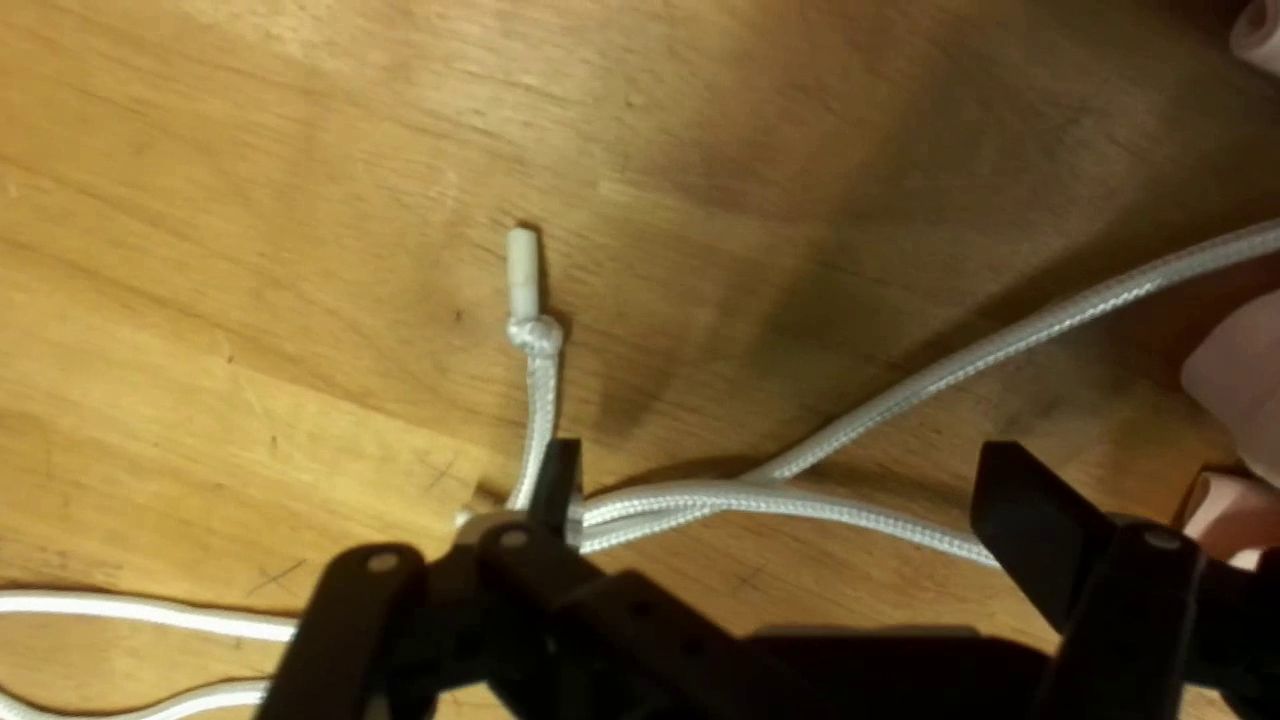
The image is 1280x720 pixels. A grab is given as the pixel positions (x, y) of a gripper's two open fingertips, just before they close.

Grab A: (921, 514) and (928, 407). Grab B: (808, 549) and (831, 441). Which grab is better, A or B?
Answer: B

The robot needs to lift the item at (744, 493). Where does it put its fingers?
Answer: [[781, 541], [789, 439]]

